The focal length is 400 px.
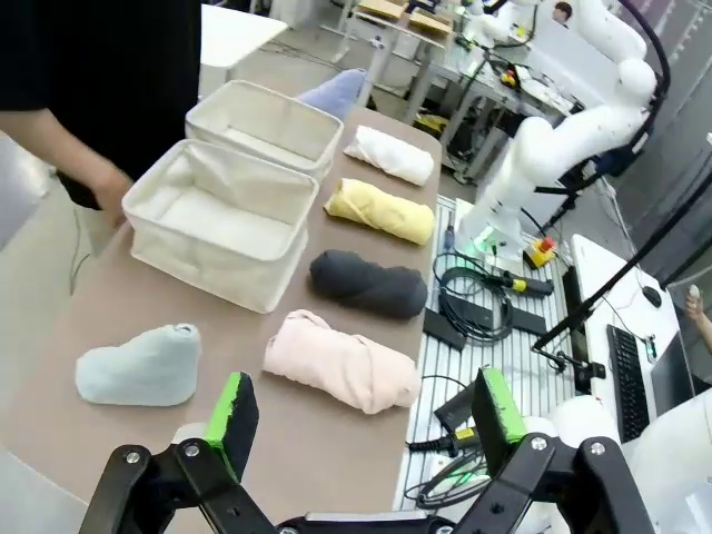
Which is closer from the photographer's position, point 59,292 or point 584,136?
point 584,136

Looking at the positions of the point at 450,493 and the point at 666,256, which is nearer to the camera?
the point at 450,493

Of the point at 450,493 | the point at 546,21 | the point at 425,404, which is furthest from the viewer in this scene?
the point at 546,21

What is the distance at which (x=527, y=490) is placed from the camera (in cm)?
8.6

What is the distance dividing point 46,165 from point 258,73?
1851 mm

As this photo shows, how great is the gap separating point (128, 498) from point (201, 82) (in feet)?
10.278

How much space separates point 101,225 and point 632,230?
13.039ft

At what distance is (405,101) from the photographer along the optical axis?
3293 mm

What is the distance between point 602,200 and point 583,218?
25.89 inches

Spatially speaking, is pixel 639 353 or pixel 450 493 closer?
pixel 450 493

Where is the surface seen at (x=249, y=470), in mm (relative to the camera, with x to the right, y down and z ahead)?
(-147, 277, 504)

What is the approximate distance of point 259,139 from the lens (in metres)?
0.909

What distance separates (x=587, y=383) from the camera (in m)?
0.928

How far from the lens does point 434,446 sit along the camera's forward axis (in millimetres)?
741

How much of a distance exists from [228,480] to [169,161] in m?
0.687

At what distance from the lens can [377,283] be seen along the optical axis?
683 mm

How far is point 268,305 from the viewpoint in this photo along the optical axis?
65.3 cm

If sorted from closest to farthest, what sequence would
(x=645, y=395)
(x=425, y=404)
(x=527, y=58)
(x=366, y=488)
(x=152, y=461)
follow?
(x=152, y=461) < (x=366, y=488) < (x=425, y=404) < (x=645, y=395) < (x=527, y=58)

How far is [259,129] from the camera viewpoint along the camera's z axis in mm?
901

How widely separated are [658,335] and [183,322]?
1.393 m

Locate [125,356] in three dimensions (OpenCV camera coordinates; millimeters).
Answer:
(-298, 110, 456)

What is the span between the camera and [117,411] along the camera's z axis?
1.592 ft

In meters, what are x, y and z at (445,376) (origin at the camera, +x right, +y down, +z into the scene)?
(0.200, 0.232, 0.857)
